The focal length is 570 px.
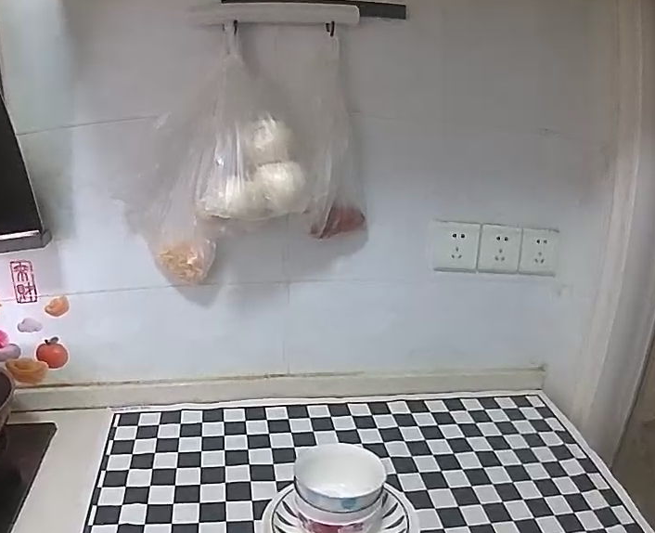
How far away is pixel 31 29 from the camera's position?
0.756m

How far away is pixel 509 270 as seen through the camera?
40.56 inches

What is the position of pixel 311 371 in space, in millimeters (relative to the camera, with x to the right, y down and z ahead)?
(-29, 192, 1031)

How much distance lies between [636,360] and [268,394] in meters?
0.697

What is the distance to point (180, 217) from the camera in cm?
86.2

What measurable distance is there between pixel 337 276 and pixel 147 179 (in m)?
0.352

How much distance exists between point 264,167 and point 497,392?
0.641 metres

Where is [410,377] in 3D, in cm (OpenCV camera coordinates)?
(16.0, 20.2, 106.1)

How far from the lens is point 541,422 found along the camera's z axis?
0.997 m

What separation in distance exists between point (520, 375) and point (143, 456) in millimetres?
746

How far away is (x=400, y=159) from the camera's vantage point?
0.932 meters

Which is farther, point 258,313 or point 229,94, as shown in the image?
point 258,313

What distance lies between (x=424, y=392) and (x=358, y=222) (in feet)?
1.187

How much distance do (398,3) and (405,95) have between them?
0.506 feet

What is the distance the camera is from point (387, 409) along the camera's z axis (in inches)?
39.62

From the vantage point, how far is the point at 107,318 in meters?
0.932

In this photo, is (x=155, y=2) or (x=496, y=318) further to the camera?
(x=496, y=318)

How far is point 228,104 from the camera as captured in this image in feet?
2.598

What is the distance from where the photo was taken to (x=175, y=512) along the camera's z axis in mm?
706

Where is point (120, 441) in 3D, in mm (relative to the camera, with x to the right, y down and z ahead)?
(-338, 283, 855)
